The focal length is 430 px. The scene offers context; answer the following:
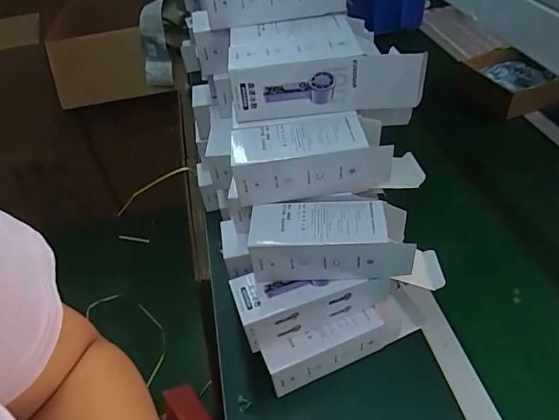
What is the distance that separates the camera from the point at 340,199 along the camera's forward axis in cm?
55.2

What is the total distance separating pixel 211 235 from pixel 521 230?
630 mm

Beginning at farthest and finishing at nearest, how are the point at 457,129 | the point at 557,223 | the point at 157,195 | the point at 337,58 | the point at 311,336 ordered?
the point at 157,195 → the point at 457,129 → the point at 557,223 → the point at 311,336 → the point at 337,58

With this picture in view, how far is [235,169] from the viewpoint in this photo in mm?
504

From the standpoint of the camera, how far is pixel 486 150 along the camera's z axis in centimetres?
93.4

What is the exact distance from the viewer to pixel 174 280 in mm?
1132

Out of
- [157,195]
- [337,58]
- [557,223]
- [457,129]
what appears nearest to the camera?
[337,58]

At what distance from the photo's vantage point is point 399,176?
0.552 m

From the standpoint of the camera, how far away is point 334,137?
1.730ft

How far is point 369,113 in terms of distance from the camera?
556 millimetres

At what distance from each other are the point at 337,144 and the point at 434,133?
0.585 meters

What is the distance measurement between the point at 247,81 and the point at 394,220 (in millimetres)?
248

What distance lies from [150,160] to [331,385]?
104.9cm

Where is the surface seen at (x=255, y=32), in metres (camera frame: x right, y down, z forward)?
(-0.035, -0.251, 0.616)

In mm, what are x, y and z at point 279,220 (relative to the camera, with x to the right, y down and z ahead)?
(0, 14, 536)

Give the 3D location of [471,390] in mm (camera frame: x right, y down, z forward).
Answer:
(251, 236, 568)

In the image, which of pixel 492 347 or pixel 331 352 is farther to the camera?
pixel 492 347

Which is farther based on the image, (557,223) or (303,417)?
(557,223)

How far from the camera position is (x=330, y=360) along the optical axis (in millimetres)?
577

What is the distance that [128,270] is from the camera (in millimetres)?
1150

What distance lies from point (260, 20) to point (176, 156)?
0.843 m

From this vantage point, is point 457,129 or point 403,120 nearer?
point 403,120

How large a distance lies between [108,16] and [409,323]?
4.247 feet
